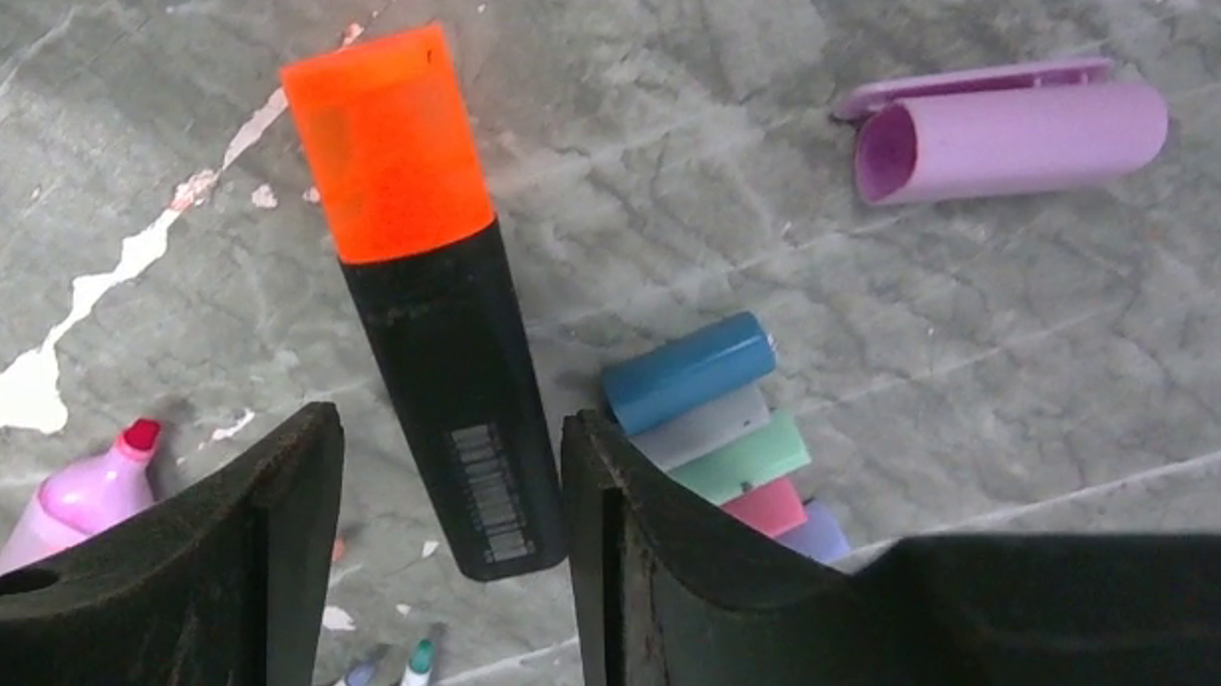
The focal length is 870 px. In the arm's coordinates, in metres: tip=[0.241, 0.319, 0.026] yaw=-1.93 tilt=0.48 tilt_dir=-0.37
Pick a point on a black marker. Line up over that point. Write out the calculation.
Black marker: pixel (462, 406)
Going straight down, the gripper lands at: (451, 423)
Offset right in the picture ≈ 0.002 m
Offset up in the picture ≈ 0.003 m
Picture right, in the arm's axes = (cos(yaw), sin(yaw)) = (cos(-1.93), sin(-1.93)) = (-0.352, -0.936)
Picture up, in the arm's axes = (-sin(yaw), cos(yaw)) = (0.936, -0.352)
Move = offset right × picture right + offset up × picture up = 0.002 × (-0.352, -0.936) + 0.003 × (0.936, -0.352) = (0.002, -0.003) m
Goal = tip + move = (0.241, 0.319) + (0.002, -0.003) = (0.243, 0.316) m
Distance to move = √(0.002² + (-0.003)²) = 0.004 m
Lined up to begin with (within 0.02 m)? 0.004 < 0.02, so yes
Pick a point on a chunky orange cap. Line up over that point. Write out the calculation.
Chunky orange cap: pixel (392, 144)
Going straight down, the gripper lands at: (451, 423)
Offset right in the picture ≈ -0.008 m
Offset up in the picture ≈ 0.049 m
Picture right, in the arm's axes = (cos(yaw), sin(yaw)) = (cos(-1.93), sin(-1.93)) = (-0.352, -0.936)
Picture up, in the arm's axes = (-sin(yaw), cos(yaw)) = (0.936, -0.352)
Move = offset right × picture right + offset up × picture up = -0.008 × (-0.352, -0.936) + 0.049 × (0.936, -0.352) = (0.049, -0.010) m
Goal = tip + move = (0.241, 0.319) + (0.049, -0.010) = (0.290, 0.309) m
Distance to move = √(0.049² + (-0.010)²) = 0.050 m
Lined up to begin with (within 0.02 m)? 0.050 ≥ 0.02, so no
